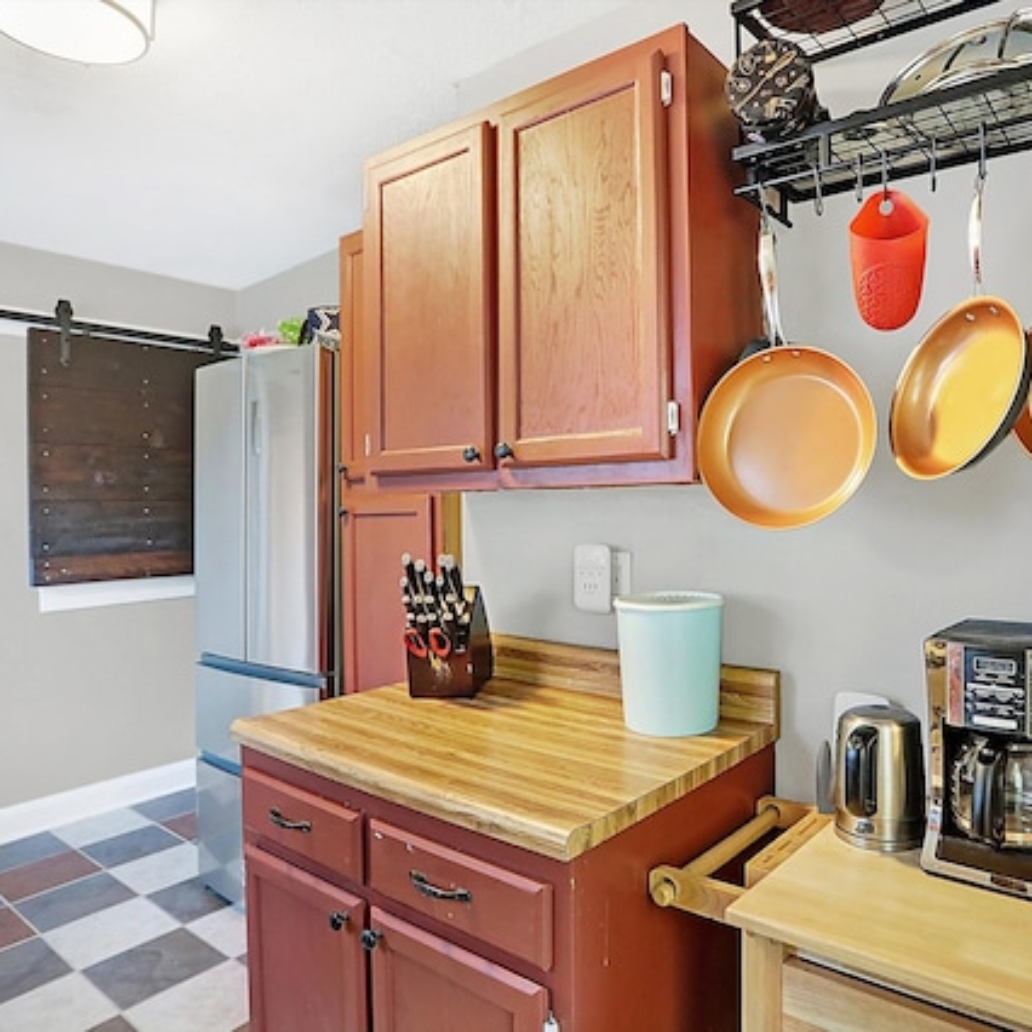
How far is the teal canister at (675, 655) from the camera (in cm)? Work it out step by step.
Opposite edges: (668, 591), (668, 738)
Actual size: about 26.9 cm
Size in pixels = 738 - 591 = 147 px
Focal length: about 790 px
Distance = focal length * actual size / size in pixels = 790 * 26.9 / 147 = 144.6 cm
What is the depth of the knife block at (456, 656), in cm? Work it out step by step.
Opposite edges: (467, 585), (467, 698)
Actual size: about 25.2 cm
Size in pixels = 698 - 585 = 113 px
Distance = focal length * actual size / size in pixels = 790 * 25.2 / 113 = 176.2 cm
